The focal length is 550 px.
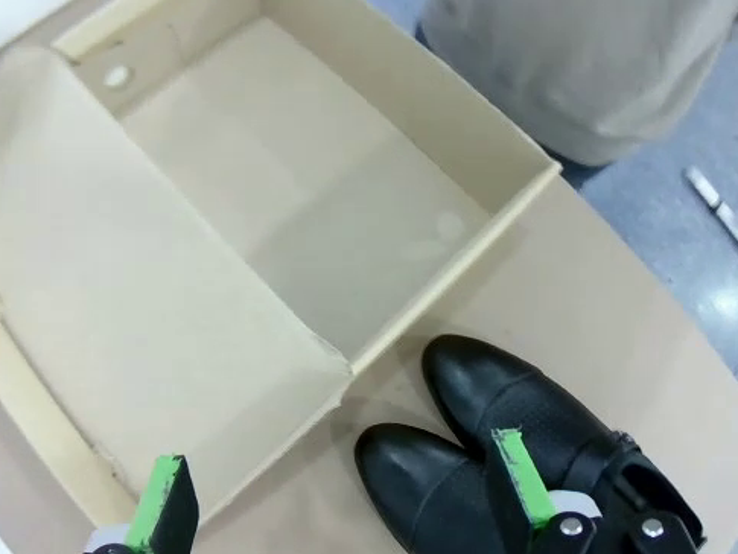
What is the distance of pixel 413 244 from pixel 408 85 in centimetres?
13.4

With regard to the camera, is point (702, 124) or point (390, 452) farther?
point (702, 124)

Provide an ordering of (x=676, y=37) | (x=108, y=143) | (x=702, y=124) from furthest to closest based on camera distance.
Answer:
(x=702, y=124) → (x=676, y=37) → (x=108, y=143)

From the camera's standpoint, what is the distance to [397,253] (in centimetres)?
46.6

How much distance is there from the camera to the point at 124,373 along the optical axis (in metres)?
0.360

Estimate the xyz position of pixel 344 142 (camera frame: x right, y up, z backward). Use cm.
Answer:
(-2.1, 12.2, -48.9)

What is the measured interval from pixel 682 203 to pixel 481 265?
1453mm

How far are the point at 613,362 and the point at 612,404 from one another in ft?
0.123

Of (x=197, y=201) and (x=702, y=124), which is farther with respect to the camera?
(x=702, y=124)

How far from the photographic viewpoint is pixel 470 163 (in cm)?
45.2

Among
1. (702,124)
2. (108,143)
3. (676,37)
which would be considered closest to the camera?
(108,143)

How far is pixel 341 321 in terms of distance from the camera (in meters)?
0.443

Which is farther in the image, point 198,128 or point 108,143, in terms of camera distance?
point 198,128

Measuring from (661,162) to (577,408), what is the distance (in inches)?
60.26

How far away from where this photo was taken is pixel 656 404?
461 mm

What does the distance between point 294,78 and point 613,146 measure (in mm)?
407

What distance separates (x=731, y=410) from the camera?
0.471 m

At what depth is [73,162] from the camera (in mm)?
352

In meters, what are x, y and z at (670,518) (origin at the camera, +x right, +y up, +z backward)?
(0.060, -0.047, -0.091)

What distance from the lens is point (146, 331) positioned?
0.346 meters

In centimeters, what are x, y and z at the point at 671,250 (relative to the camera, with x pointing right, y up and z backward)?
(93.2, 8.2, -152.5)

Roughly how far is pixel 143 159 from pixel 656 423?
48.2 cm

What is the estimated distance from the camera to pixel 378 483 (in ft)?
1.249
